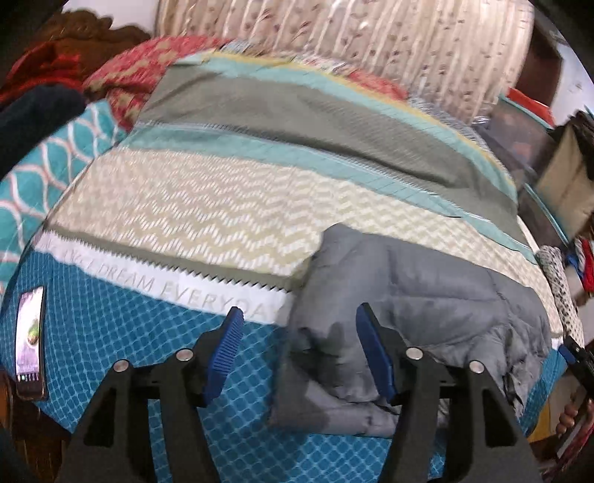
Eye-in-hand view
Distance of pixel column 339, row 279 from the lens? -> I'd say 171 mm.
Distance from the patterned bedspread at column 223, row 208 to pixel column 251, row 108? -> It's about 339 mm.
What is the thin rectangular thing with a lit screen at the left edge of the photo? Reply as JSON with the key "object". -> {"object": "phone"}
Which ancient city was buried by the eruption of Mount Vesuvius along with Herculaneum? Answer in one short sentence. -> Pompeii was buried by the eruption in 79 AD.
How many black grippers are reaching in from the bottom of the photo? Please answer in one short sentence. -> There are two black grippers reaching in.
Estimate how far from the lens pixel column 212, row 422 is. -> Its depth is about 150 mm.
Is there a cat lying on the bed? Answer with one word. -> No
